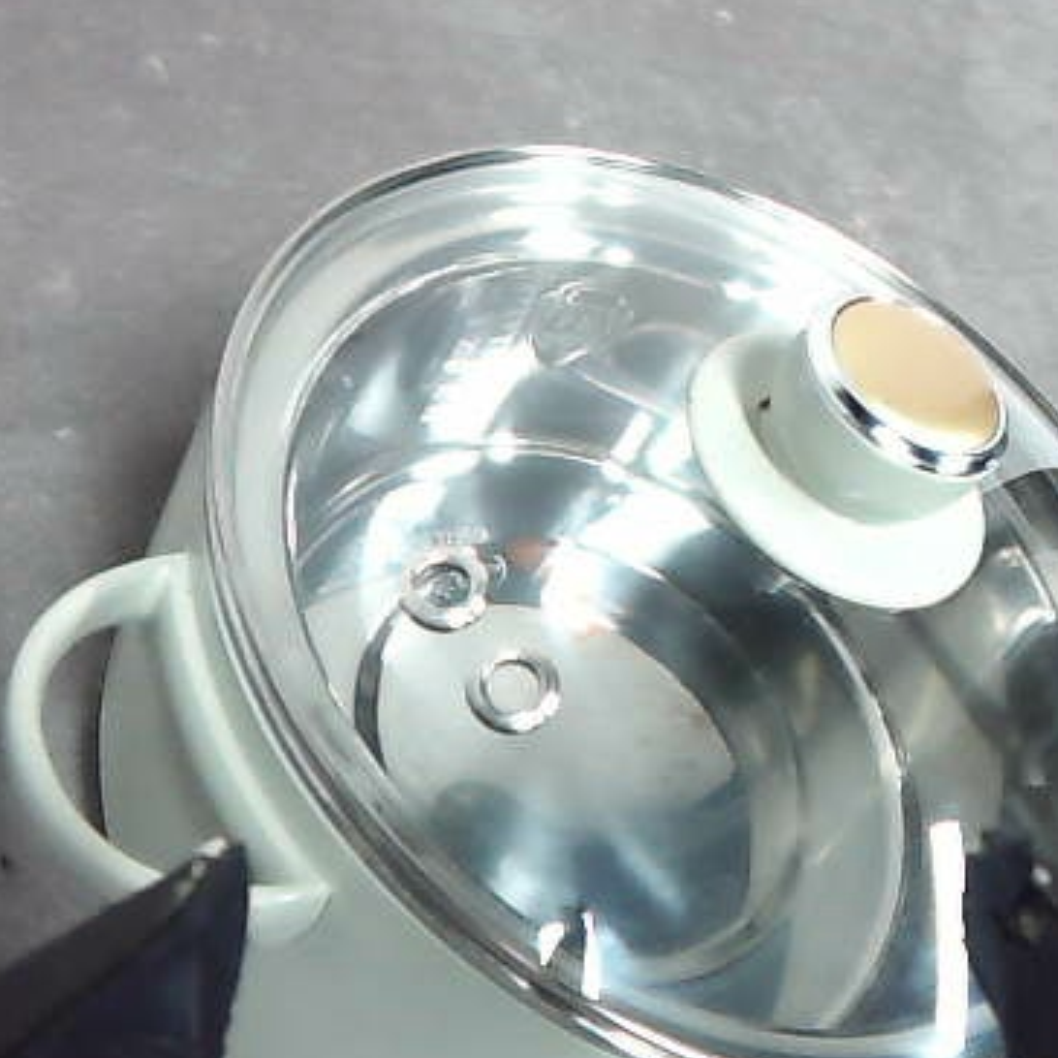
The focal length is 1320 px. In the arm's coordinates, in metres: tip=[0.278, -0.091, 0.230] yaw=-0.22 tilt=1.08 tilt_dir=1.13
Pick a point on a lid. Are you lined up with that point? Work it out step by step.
Lid: at (617, 704)
Where the gripper would land, going straight down: below the picture
Gap right in the picture ≈ 0.084 m
Gap up in the picture ≈ 0.171 m
Picture right, in the arm's axes = (cos(yaw), sin(yaw)) = (cos(-0.22), sin(-0.22)) = (0.976, -0.218)
Picture up, in the arm's axes = (-sin(yaw), cos(yaw)) = (0.218, 0.976)
Move = gap right × picture right + gap up × picture up = 0.084 × (0.976, -0.218) + 0.171 × (0.218, 0.976) = (0.119, 0.149) m
New position = tip + move = (0.278, -0.091) + (0.119, 0.149) = (0.397, 0.058) m
Distance to move = √(0.119² + 0.149²) = 0.191 m
Lined up (within 0.02 m)? 0.191 ≥ 0.02, so no
